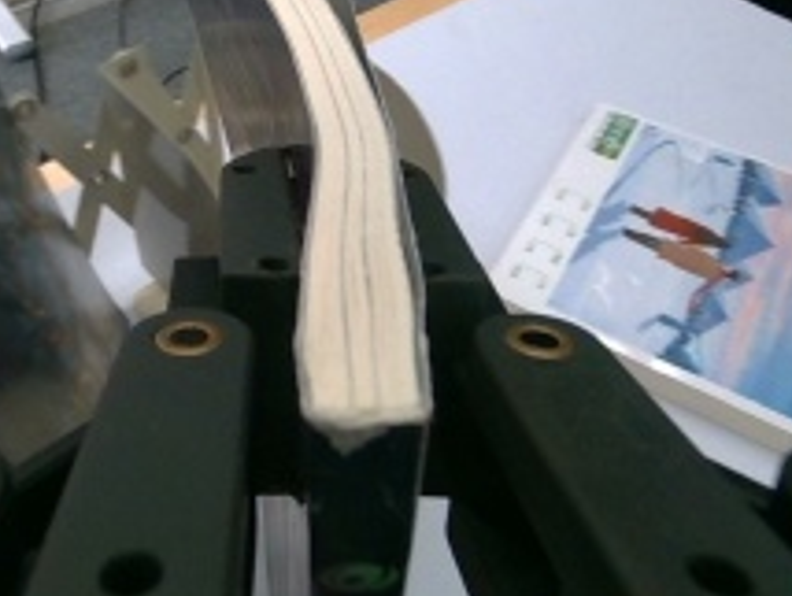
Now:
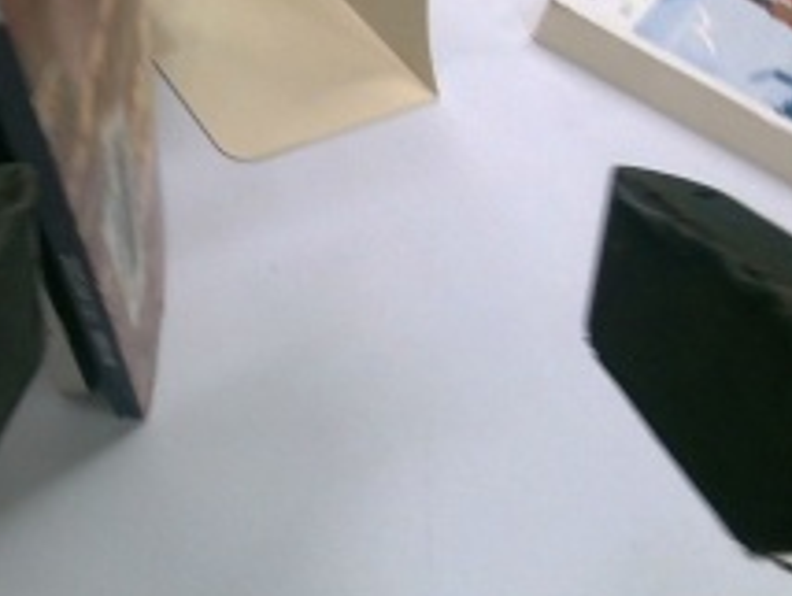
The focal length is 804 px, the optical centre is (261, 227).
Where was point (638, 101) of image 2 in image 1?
hidden
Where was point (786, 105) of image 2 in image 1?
[666, 349]
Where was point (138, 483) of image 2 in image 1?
out of view
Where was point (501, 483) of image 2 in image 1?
out of view
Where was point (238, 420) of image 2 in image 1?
out of view
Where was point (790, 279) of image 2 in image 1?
on the gripper
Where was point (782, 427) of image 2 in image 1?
on the gripper
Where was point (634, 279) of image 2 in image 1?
on the gripper
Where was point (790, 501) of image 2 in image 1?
on the gripper
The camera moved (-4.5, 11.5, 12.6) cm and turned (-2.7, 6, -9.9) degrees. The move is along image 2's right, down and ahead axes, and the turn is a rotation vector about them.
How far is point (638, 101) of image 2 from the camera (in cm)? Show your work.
Same point in image 1: hidden, so can't triangulate
Estimated depth ≈ 30.4 cm
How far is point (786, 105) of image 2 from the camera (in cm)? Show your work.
Same point in image 1: (666, 349)
Lens distortion: small
Without the rotation = (666, 349) rotated by (2.7, -6, 9.9) degrees = (541, 363)
Shift in y = 363 - 105 = 258 px
Pixels from centre = 363 - 227 = 136 px
Depth = (focal length × move down - pixels from centre × move ahead) / shift = (804 × 11.5 - 136 × 12.6) / 258 = (9246 - 1713.6) / 258 = 7532.4 / 258 = 29.2 cm
